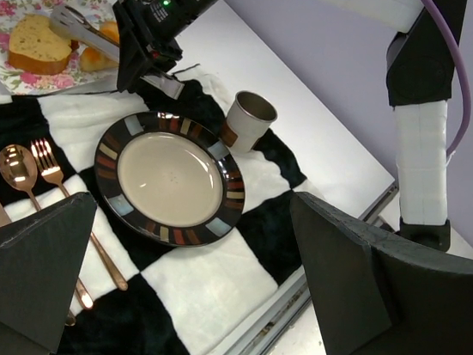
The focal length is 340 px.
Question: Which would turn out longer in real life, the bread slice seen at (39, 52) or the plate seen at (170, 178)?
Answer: plate

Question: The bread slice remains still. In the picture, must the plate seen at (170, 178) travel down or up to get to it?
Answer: up

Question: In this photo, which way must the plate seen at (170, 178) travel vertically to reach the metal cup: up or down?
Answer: up

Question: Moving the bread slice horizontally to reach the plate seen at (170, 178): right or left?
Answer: right

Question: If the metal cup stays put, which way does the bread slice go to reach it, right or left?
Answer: right

